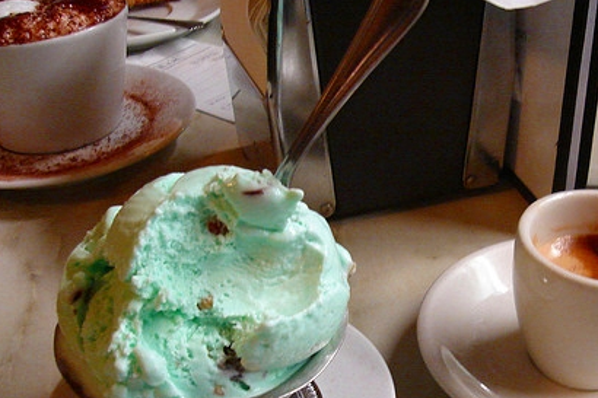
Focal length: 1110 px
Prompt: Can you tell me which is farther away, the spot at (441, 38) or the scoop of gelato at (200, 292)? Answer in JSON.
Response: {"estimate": "spot at (441, 38)"}

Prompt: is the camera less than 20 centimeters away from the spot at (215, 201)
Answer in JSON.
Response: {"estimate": false}

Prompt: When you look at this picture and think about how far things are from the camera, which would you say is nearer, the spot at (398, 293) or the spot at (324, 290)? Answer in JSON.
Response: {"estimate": "spot at (324, 290)"}

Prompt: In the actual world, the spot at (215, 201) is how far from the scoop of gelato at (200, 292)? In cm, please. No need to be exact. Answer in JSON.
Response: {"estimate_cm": 3}

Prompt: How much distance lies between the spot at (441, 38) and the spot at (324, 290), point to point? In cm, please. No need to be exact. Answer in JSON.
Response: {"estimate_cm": 20}

